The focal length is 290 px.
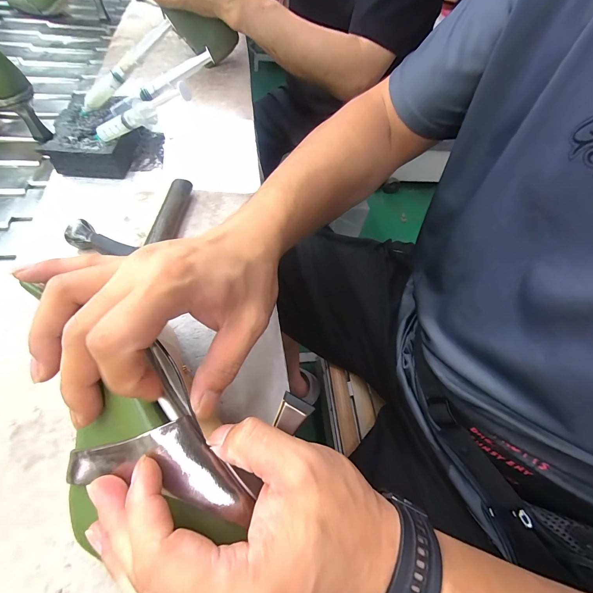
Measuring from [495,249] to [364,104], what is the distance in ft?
0.66

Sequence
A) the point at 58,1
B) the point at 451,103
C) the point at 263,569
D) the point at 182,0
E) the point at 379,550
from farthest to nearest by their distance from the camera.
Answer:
the point at 58,1 > the point at 182,0 > the point at 451,103 > the point at 379,550 > the point at 263,569

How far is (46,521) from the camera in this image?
0.19 metres

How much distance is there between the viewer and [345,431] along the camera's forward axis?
1.608ft

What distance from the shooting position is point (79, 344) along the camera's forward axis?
0.483 feet

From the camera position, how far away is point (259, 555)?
4.83 inches

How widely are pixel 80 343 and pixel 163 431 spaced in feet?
0.21

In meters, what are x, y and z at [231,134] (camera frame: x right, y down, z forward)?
(-0.109, -0.271, 0.482)

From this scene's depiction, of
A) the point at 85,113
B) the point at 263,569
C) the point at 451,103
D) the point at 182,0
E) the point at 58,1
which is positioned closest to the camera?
the point at 263,569

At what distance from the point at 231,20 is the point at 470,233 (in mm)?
514

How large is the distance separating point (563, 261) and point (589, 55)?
0.380 feet

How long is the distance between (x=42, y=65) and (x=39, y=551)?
2.777ft

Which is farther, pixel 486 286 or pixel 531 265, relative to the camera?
pixel 486 286

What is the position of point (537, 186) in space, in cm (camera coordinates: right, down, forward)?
(16.7, -7.7, 20.5)

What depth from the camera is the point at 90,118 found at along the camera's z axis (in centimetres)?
36.3

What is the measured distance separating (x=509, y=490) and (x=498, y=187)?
0.28 m

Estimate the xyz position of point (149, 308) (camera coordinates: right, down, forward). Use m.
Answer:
(-0.071, 0.006, 0.139)

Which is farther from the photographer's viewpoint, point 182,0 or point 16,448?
point 182,0

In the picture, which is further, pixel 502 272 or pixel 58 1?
pixel 58 1

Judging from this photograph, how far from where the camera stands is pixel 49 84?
55.9 cm

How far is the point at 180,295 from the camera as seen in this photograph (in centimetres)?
15.0

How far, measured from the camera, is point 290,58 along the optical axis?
0.50m

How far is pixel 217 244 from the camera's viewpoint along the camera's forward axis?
18.0cm
